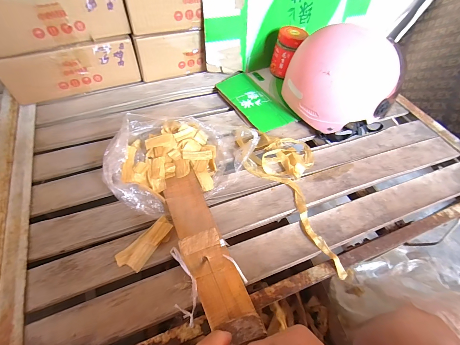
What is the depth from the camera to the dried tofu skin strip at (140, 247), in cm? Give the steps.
Edge pixels: (119, 266), (171, 223)
Real size across the view ≈ 10.2 cm
Size in the image = √((171 − 119)² + (266 − 223)²) = 67 px
Focal length ≈ 250 px
Distance = focal length × real size / size in the image = 250 × 10.2 / 67 = 38.1 cm
